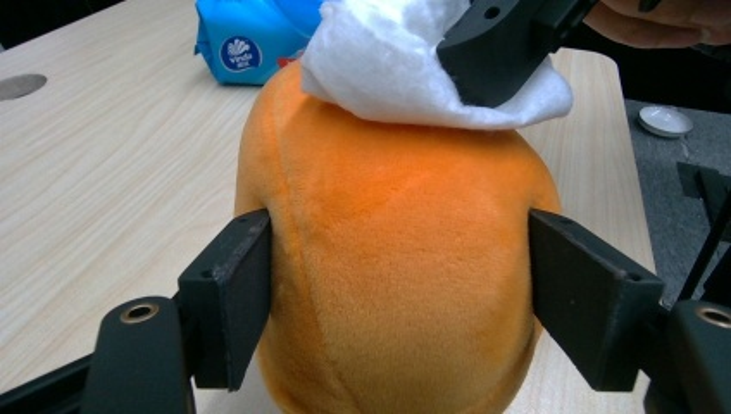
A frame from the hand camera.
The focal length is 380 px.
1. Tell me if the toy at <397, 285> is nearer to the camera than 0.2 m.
yes
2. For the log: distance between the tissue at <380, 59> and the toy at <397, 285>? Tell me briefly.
roughly 0.044 m
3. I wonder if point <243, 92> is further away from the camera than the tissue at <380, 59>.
yes
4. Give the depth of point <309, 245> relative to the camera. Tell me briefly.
The depth is 0.075 m.
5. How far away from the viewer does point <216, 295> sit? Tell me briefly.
I'd say 0.062 m.
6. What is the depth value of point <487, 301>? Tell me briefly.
0.071 m or so.
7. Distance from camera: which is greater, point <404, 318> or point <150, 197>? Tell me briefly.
Point <150, 197>, by depth.
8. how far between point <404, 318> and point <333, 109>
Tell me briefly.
It's about 0.046 m.
